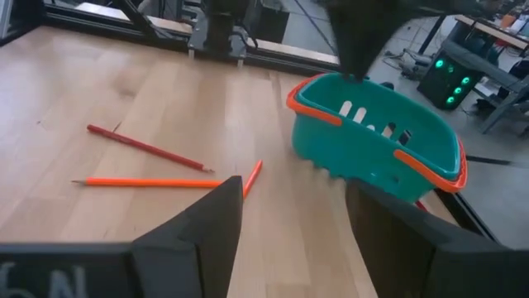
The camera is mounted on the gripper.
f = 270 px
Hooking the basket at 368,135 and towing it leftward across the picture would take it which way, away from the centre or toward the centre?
toward the centre
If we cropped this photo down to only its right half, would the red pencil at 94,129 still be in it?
no
